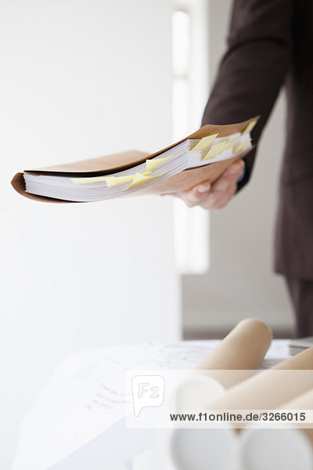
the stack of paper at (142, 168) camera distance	3 feet
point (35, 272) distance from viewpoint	5 feet
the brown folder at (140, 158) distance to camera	3 feet
